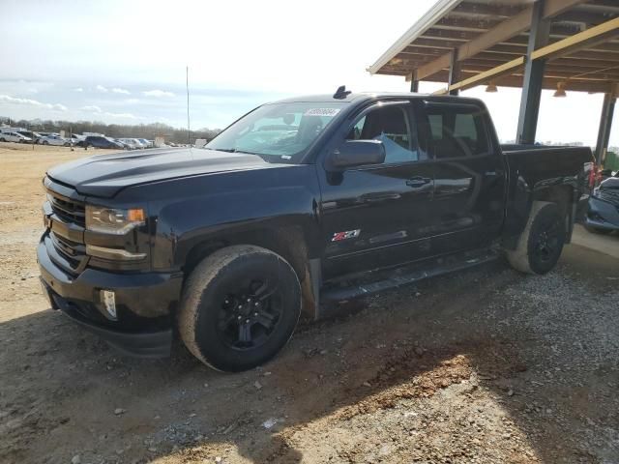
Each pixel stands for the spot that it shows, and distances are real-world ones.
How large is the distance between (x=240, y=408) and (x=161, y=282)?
0.90 m

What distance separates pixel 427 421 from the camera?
2.64 m

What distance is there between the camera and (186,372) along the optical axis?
124 inches

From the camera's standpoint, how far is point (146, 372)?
3.15 m

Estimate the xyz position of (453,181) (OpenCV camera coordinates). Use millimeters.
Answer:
(1298, -459, 4105)

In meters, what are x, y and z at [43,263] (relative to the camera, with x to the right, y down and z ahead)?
(-1.87, 0.22, 3.20)

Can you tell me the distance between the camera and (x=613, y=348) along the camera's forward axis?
358cm

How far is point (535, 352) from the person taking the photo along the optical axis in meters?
3.50

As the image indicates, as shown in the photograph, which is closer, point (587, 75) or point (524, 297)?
point (524, 297)

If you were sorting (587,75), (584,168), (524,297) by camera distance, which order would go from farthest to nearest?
(587,75) > (584,168) > (524,297)

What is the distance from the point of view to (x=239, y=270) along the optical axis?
2910mm

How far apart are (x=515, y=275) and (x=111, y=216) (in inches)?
177

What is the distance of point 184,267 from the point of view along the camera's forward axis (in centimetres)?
293

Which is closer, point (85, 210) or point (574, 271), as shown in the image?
point (85, 210)

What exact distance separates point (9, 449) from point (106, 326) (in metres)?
0.76

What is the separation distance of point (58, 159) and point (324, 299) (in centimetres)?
2686

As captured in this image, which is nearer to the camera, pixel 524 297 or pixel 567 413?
pixel 567 413

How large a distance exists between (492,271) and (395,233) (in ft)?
7.72

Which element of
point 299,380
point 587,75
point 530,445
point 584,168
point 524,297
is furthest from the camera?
point 587,75

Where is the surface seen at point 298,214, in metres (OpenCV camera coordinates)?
(-0.08, -0.12, 3.13)

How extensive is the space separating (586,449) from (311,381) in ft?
5.27

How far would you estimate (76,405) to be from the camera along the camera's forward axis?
275 centimetres

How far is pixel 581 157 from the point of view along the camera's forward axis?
551cm
